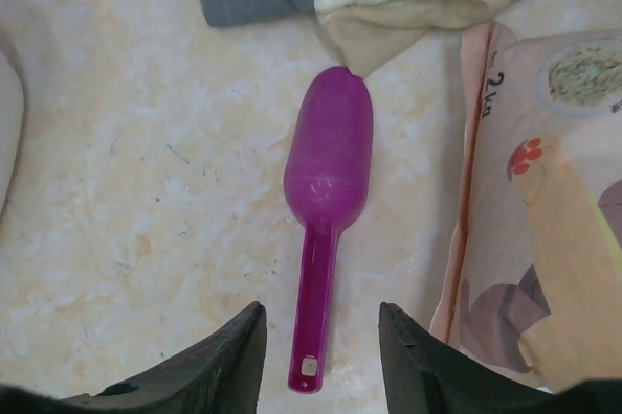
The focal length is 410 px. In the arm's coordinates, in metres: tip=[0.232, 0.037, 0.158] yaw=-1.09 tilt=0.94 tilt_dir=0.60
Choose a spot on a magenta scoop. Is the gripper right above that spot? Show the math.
Magenta scoop: at (327, 173)
Going straight down, the gripper lands at: (360, 295)
Error right in the picture ≈ -0.017 m
Error up in the picture ≈ 0.079 m
Picture right, in the arm's axes = (cos(yaw), sin(yaw)) = (cos(-1.09), sin(-1.09)) = (0.462, -0.887)
Picture up, in the arm's axes = (-sin(yaw), cos(yaw)) = (0.887, 0.462)
Move = error right · picture right + error up · picture up = -0.017 · (0.462, -0.887) + 0.079 · (0.887, 0.462) = (0.062, 0.052) m
Goal = tip + move = (0.232, 0.037) + (0.062, 0.052) = (0.294, 0.089) m
Length of the move = √(0.062² + 0.052²) = 0.081 m
Lined up (within 0.02 m)? 0.081 ≥ 0.02, so no
